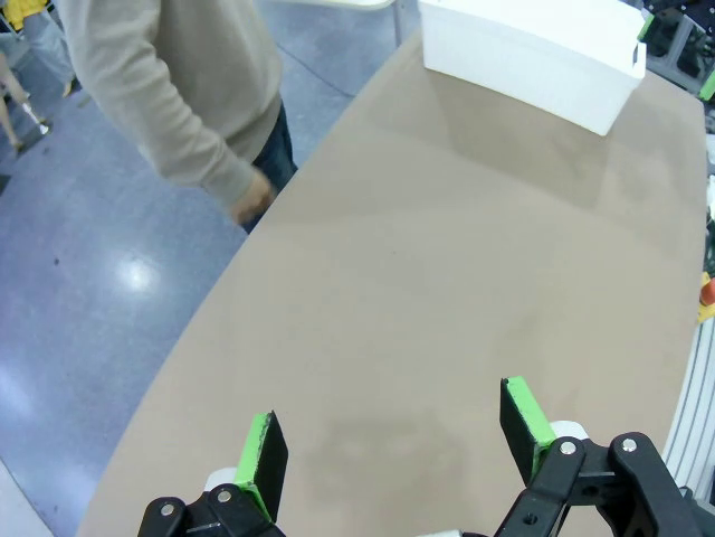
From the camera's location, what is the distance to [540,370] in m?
0.42

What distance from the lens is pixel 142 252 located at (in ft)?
5.40

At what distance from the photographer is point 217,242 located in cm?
161.3

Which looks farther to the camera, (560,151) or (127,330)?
(127,330)

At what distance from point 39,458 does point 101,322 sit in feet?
2.47

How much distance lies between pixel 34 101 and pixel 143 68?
11.271 ft

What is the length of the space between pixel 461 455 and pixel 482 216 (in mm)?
292

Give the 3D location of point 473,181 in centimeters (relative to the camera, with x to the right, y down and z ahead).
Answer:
(15.2, -12.7, 52.3)

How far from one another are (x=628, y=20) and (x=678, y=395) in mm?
602

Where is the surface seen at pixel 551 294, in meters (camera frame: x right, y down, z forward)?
(0.231, 0.023, 0.453)

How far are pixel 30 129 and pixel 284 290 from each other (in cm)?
322.4

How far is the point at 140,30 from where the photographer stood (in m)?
0.38

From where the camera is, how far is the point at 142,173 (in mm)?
1826

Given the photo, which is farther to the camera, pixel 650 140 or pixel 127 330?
pixel 127 330

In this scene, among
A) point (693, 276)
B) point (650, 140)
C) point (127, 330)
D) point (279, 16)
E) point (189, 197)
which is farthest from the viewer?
point (279, 16)

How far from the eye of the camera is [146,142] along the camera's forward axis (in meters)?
0.48

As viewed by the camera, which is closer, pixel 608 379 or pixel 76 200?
pixel 608 379

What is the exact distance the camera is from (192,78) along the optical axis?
515 millimetres

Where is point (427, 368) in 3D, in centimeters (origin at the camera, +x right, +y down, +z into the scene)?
(7.4, 10.2, 43.5)

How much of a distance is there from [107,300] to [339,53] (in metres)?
1.72

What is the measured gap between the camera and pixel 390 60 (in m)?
0.64

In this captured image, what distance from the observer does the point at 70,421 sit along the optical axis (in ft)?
4.51

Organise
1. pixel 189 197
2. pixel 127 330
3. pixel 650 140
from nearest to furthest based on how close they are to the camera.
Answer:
pixel 650 140, pixel 127 330, pixel 189 197
